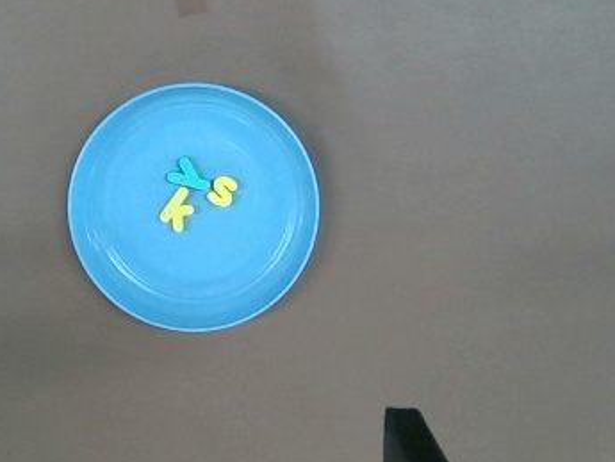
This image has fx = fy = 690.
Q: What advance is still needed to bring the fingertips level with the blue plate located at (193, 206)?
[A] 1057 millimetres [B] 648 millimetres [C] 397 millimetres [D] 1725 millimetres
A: C
